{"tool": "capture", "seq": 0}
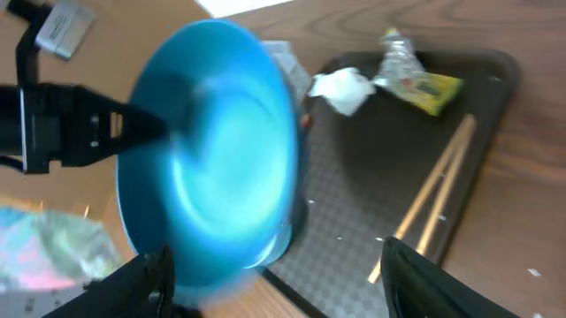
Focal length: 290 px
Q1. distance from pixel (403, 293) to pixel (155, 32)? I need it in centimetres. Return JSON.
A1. {"value_cm": 103}

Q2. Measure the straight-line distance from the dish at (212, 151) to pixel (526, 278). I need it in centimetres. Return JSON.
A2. {"value_cm": 32}

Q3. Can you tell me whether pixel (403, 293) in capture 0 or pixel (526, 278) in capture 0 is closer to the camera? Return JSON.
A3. {"value": "pixel (403, 293) in capture 0"}

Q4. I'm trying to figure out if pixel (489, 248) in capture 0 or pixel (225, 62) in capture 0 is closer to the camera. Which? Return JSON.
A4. {"value": "pixel (225, 62) in capture 0"}

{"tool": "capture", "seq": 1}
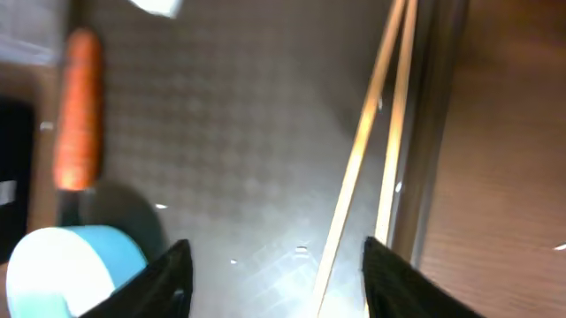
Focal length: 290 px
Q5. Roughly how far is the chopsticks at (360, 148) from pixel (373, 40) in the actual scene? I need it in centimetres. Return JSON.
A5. {"value_cm": 7}

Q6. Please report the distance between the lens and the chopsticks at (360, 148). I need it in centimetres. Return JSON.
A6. {"value_cm": 18}

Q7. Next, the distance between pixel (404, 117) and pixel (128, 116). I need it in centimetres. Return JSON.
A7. {"value_cm": 21}

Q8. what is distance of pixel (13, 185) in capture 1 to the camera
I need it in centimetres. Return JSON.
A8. {"value_cm": 28}

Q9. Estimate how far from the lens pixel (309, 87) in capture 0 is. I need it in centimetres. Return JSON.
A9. {"value_cm": 56}

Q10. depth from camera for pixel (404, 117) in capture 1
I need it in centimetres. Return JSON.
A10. {"value_cm": 17}

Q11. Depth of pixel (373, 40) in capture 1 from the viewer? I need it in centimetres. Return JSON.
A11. {"value_cm": 17}

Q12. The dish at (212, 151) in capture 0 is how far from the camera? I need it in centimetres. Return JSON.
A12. {"value_cm": 26}

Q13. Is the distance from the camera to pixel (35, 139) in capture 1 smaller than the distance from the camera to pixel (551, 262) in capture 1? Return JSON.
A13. {"value": false}

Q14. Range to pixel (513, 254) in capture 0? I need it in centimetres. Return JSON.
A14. {"value_cm": 28}

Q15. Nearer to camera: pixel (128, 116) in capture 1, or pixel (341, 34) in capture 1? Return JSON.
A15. {"value": "pixel (341, 34) in capture 1"}

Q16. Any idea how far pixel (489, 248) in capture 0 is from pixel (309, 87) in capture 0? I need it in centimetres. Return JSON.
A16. {"value_cm": 38}

